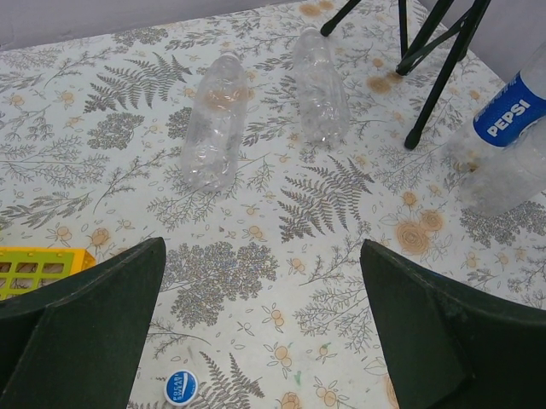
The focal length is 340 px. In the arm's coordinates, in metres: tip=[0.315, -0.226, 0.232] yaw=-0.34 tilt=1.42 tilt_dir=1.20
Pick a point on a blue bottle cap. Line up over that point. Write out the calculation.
Blue bottle cap: at (181, 385)
Going straight down, the gripper lands at: (228, 334)
Gap right in the image ≈ -0.039 m
Gap up in the image ≈ -0.046 m
Image right, in the arm's axes = (cos(yaw), sin(yaw)) = (cos(-0.34), sin(-0.34)) = (0.943, -0.333)
Image up, in the arm's axes = (-sin(yaw), cos(yaw)) = (0.333, 0.943)
Move = gap right × image right + gap up × image up = -0.039 × (0.943, -0.333) + (-0.046) × (0.333, 0.943) = (-0.052, -0.030) m
Target = tip + move = (0.315, -0.226) + (-0.052, -0.030) = (0.263, -0.256) m
Distance to move = √((-0.052)² + (-0.030)²) = 0.060 m
Lined up to begin with (within 0.02 m)? 0.060 ≥ 0.02, so no
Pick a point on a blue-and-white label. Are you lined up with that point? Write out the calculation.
Blue-and-white label: at (514, 108)
Going straight down, the gripper lands at: (228, 334)
Gap right in the image ≈ 0.297 m
Gap up in the image ≈ 0.228 m
Image right, in the arm's axes = (cos(yaw), sin(yaw)) = (cos(-0.34), sin(-0.34)) = (0.943, -0.333)
Image up, in the arm's axes = (-sin(yaw), cos(yaw)) = (0.333, 0.943)
Move = gap right × image right + gap up × image up = 0.297 × (0.943, -0.333) + 0.228 × (0.333, 0.943) = (0.356, 0.116) m
Target = tip + move = (0.315, -0.226) + (0.356, 0.116) = (0.671, -0.110) m
Distance to move = √(0.356² + 0.116²) = 0.374 m
Lined up (within 0.02 m)? 0.374 ≥ 0.02, so no
